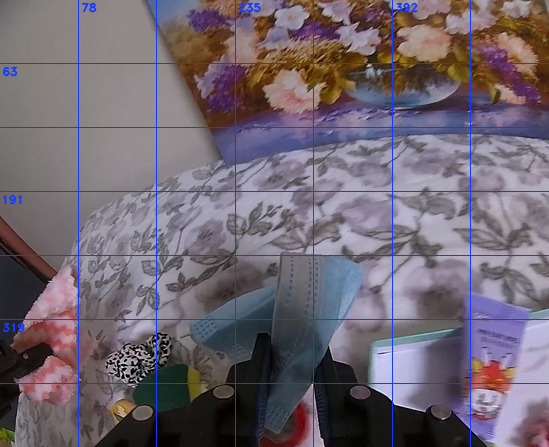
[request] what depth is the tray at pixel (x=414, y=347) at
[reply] Looking through the camera, the tray at pixel (x=414, y=347) is about 167 mm away.
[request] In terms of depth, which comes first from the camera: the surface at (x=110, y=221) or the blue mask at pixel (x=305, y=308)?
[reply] Of the surface at (x=110, y=221) and the blue mask at pixel (x=305, y=308), nearest the camera position is the blue mask at pixel (x=305, y=308).
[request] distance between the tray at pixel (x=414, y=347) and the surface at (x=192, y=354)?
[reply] The tray at pixel (x=414, y=347) and the surface at (x=192, y=354) sit about 213 mm from each other.
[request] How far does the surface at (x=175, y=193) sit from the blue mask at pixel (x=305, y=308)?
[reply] The Euclidean distance from the blue mask at pixel (x=305, y=308) to the surface at (x=175, y=193) measures 450 mm.
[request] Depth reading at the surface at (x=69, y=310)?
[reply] The surface at (x=69, y=310) sits 181 mm from the camera.
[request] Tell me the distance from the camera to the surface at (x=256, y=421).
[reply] Along the camera's viewing axis, the surface at (x=256, y=421) is 59 mm out.
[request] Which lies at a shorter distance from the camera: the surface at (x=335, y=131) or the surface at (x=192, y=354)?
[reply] In this photo, of the surface at (x=335, y=131) and the surface at (x=192, y=354), the one closer to the camera is the surface at (x=192, y=354).
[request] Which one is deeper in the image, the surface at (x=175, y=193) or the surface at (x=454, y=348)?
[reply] When the surface at (x=454, y=348) and the surface at (x=175, y=193) are compared by camera distance, the farther is the surface at (x=175, y=193).
